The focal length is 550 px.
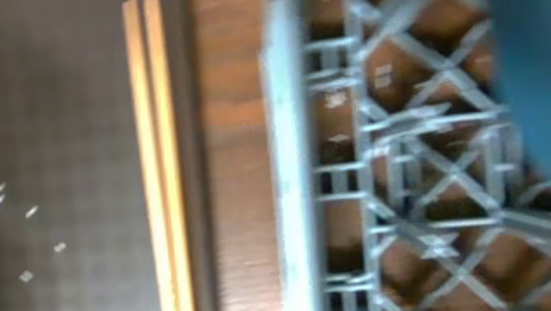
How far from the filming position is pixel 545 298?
32.0 centimetres

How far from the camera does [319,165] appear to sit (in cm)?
32.2

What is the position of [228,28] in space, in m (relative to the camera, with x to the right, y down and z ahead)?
(-0.029, -0.073, 0.328)

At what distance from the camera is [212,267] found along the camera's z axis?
0.328 metres

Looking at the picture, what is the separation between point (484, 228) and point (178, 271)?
17.1 cm

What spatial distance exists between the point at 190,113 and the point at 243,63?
4.2cm

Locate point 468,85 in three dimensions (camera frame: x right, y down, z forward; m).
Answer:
(0.098, -0.035, 0.310)

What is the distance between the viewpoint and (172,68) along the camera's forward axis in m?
0.326

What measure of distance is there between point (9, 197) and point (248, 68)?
0.559 ft

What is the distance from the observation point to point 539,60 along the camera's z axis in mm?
237

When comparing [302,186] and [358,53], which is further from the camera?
[358,53]

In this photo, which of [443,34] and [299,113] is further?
[443,34]

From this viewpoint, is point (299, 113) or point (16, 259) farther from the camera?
point (16, 259)

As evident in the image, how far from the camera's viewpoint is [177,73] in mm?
325

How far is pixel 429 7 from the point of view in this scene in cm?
32.3

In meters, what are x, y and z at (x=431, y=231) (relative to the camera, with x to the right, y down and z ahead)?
(0.081, 0.041, 0.306)

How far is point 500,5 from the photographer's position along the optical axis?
0.252 meters

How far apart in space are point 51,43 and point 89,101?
0.140 feet

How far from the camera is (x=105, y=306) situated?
1.075 ft

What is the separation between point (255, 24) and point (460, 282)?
18.5 centimetres

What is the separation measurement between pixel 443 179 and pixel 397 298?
0.072 meters
